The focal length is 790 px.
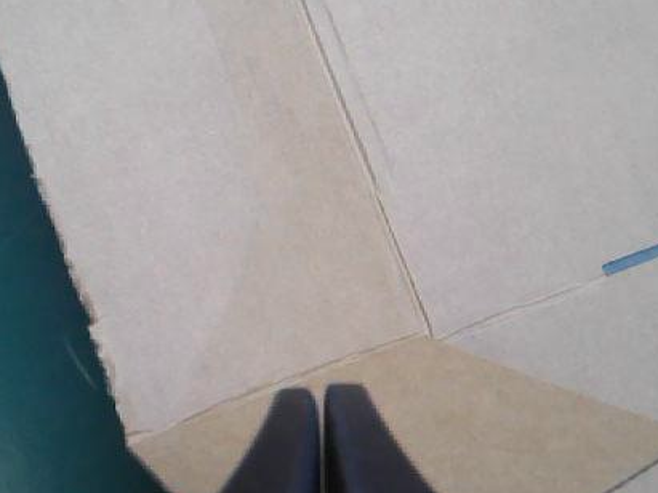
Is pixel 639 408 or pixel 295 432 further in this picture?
pixel 639 408

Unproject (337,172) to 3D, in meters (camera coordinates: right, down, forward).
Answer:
(0.003, -0.024, 0.250)

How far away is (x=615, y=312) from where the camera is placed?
0.247m

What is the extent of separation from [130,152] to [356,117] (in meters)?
0.072

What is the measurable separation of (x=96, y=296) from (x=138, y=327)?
0.015 m

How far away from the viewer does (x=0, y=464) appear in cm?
22.7

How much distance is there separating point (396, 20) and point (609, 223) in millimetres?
95

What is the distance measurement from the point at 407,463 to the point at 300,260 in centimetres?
15.1

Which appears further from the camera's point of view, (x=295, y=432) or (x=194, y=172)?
(x=194, y=172)

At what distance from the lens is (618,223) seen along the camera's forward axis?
0.830ft

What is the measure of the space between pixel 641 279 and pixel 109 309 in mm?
162

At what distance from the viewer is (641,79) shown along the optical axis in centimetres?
26.3

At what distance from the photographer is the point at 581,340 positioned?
9.62 inches

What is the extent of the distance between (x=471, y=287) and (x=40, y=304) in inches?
5.14

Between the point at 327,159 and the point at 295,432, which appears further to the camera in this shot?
the point at 327,159

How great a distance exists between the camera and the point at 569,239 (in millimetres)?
251

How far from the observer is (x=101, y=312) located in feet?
0.745

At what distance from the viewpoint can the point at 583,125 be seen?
25.9cm

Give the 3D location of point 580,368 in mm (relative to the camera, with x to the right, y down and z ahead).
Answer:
(76, 37, 243)

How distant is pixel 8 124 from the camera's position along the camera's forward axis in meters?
0.248

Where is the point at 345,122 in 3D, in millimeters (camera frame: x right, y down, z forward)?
(5, -40, 254)
